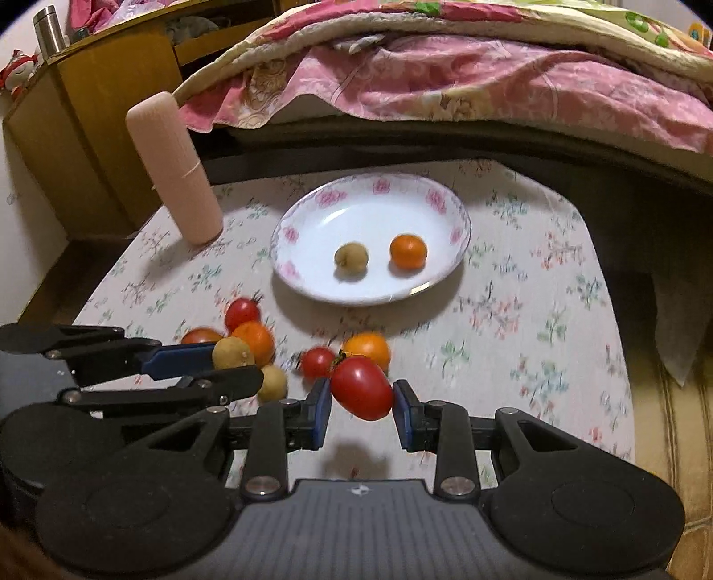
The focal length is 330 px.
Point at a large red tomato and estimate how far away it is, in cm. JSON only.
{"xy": [360, 385], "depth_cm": 13.7}
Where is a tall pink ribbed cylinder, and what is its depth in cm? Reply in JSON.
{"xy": [159, 135], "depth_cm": 24.9}
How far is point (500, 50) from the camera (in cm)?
25.1
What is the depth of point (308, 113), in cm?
34.4
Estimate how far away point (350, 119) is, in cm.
34.4
